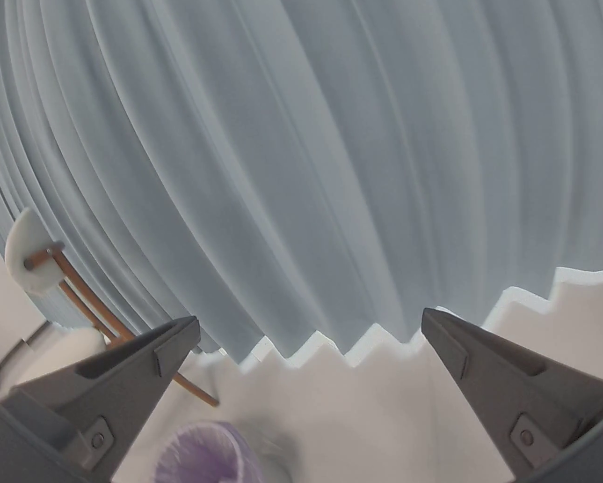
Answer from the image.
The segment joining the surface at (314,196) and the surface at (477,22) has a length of 43.7 cm.
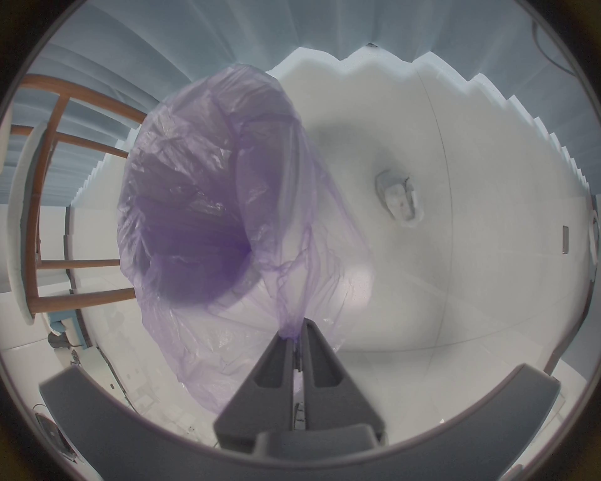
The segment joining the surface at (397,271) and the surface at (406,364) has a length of 24.5 cm.
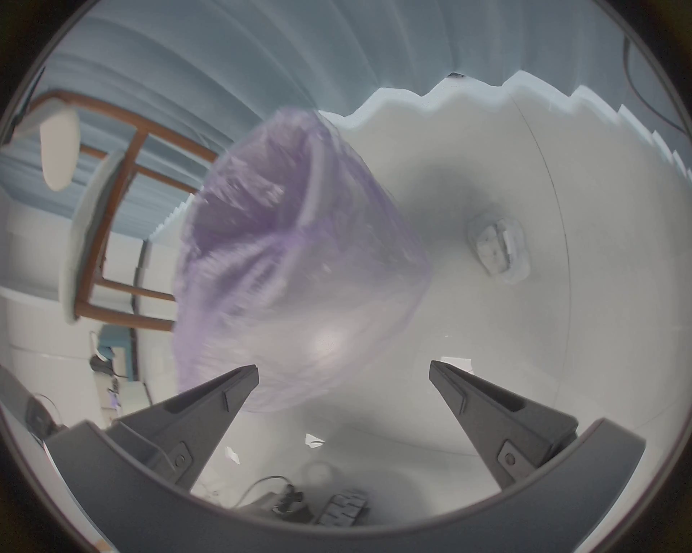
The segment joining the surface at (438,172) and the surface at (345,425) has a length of 49.6 cm.
